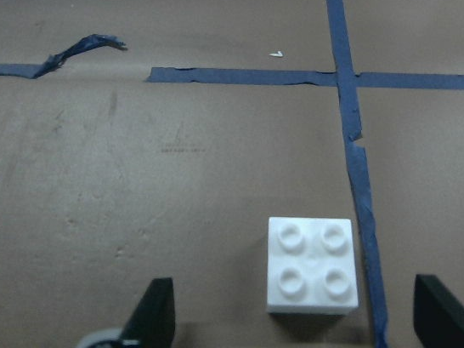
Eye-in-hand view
The block seen at 310,273 is roughly 0.03 metres across.
